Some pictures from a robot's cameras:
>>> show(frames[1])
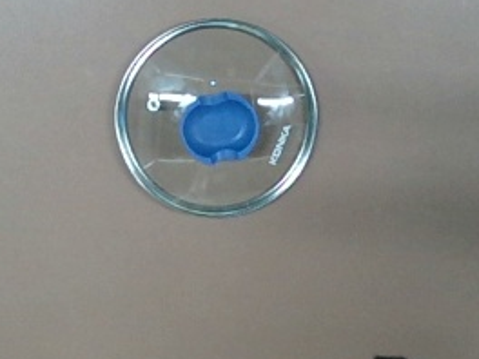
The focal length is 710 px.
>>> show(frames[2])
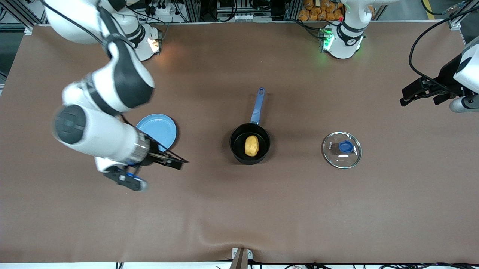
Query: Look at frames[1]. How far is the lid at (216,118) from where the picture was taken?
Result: 0.564 m
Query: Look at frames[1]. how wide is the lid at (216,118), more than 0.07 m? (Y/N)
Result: Y
